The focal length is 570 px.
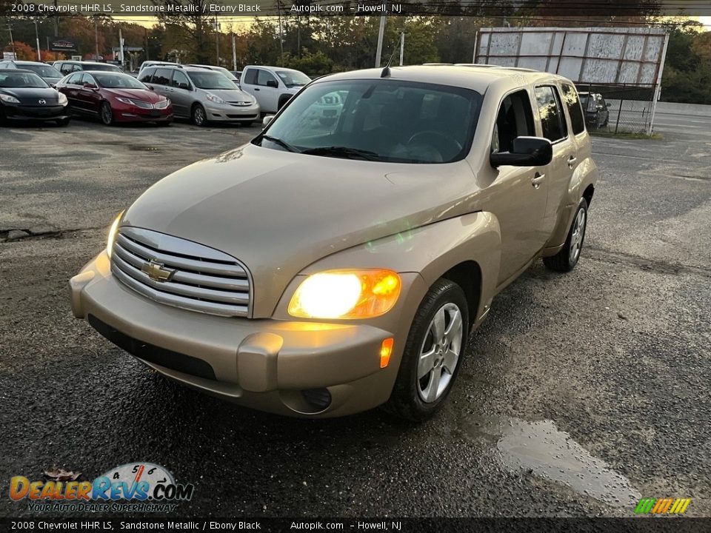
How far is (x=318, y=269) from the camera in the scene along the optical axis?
2338 mm

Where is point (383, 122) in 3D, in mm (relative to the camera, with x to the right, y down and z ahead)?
(172, -890, 3510)

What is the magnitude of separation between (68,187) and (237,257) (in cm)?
683

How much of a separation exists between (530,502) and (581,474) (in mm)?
342

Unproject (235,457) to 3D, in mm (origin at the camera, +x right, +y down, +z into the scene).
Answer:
(-543, 869, 2578)

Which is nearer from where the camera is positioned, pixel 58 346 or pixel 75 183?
pixel 58 346

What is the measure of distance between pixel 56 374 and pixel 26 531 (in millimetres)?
1173

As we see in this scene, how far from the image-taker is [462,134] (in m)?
3.32

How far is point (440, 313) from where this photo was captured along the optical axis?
2729mm

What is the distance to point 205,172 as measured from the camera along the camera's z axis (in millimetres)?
3127

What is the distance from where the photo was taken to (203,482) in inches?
95.4

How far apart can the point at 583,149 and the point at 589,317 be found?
1.59 metres

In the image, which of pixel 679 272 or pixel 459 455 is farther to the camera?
pixel 679 272

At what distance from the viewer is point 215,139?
47.0ft

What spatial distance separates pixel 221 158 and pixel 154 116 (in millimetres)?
13783

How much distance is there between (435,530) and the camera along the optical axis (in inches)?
88.0

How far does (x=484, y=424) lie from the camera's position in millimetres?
2920

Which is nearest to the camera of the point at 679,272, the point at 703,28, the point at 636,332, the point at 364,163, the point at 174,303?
the point at 174,303

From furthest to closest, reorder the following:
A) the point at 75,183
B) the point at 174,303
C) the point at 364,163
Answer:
the point at 75,183, the point at 364,163, the point at 174,303

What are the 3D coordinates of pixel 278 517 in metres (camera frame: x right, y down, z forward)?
(-0.31, 1.00, 2.27)

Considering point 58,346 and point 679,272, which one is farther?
point 679,272

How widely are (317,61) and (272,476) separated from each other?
52366mm

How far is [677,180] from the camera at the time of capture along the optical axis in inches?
439
